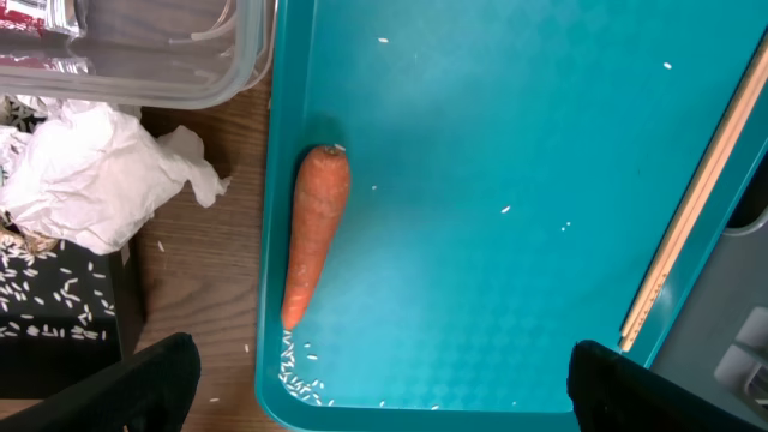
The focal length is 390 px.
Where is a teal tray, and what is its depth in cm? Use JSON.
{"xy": [521, 113], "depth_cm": 23.1}
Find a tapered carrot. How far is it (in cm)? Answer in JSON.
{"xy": [324, 180], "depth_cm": 20.7}
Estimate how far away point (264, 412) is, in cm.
28.5
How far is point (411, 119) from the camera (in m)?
0.23
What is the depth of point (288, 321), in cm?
25.9
